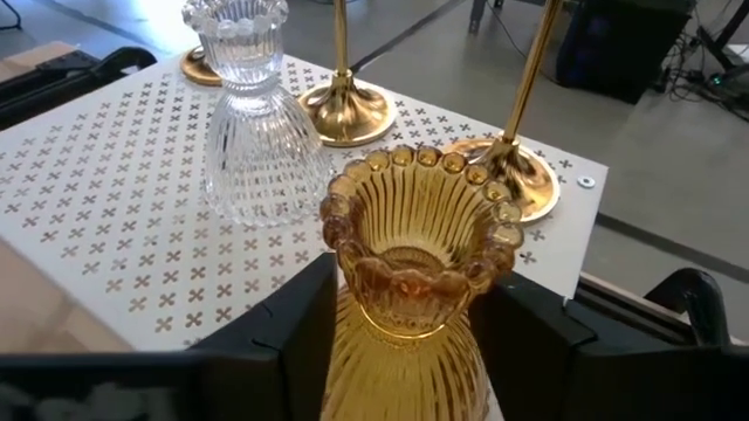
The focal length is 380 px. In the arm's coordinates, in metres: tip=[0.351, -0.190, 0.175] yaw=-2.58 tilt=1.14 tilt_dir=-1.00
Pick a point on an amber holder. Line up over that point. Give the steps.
Amber holder: pixel (417, 291)
Going straight down, the gripper lands at: (409, 270)
Gap right in the picture ≈ -0.001 m
Gap up in the picture ≈ -0.026 m
Picture right, in the arm's axes = (cos(yaw), sin(yaw)) = (cos(-2.58), sin(-2.58)) = (-0.846, -0.533)
Picture up, in the arm's axes = (-sin(yaw), cos(yaw)) = (0.533, -0.846)
Move = gap right × picture right + gap up × picture up = -0.001 × (-0.846, -0.533) + (-0.026) × (0.533, -0.846) = (-0.013, 0.023) m
Target = tip + move = (0.351, -0.190) + (-0.013, 0.023) = (0.338, -0.167) m
Length of the move = √((-0.013)² + 0.023²) = 0.026 m
Lined up to begin with (within 0.02 m)? 0.026 ≥ 0.02, so no
